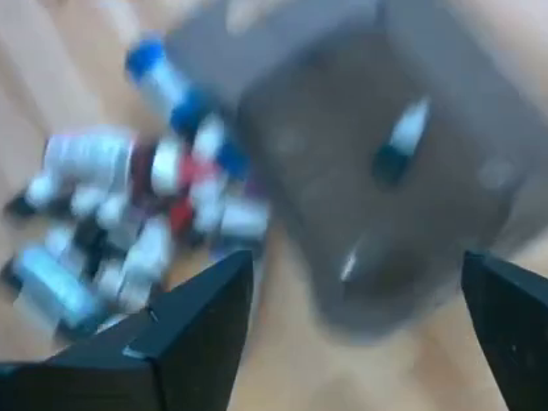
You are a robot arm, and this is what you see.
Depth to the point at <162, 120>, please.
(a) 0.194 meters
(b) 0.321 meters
b
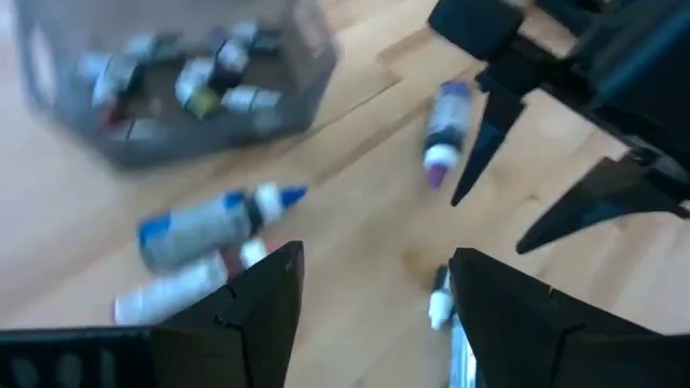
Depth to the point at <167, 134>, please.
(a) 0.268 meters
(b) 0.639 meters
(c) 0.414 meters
a
